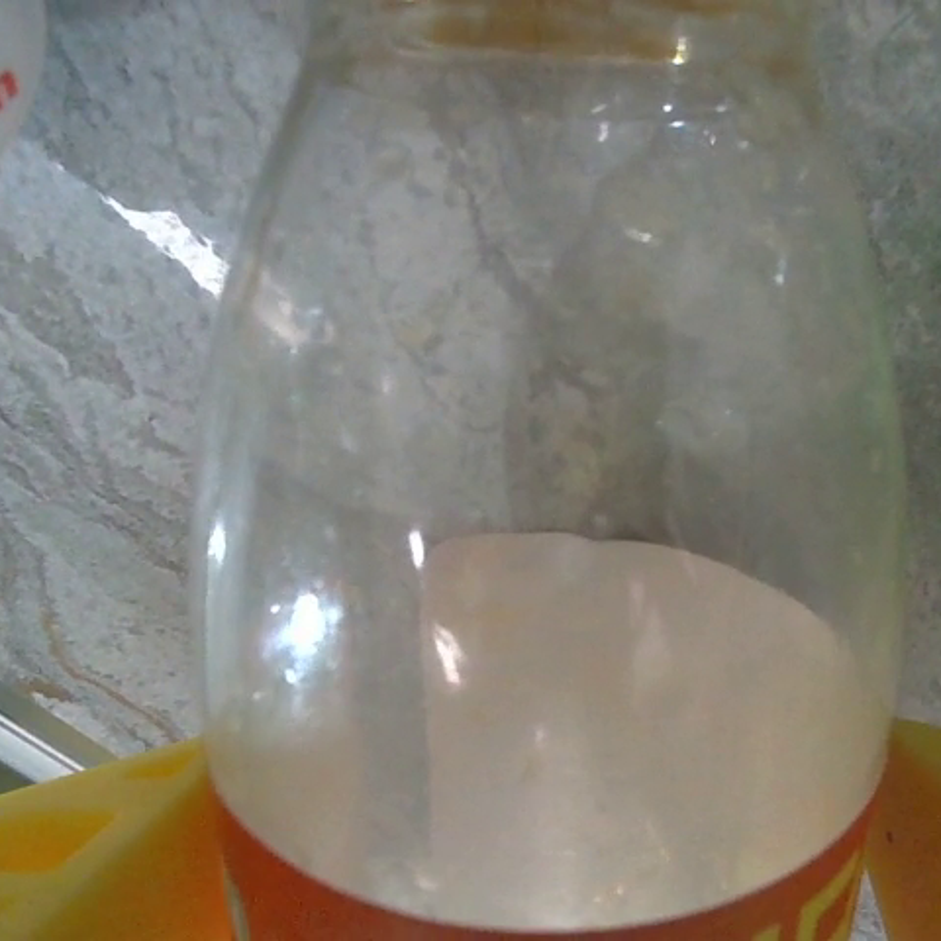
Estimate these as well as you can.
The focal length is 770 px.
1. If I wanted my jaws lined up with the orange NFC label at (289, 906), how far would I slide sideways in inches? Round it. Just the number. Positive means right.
-1
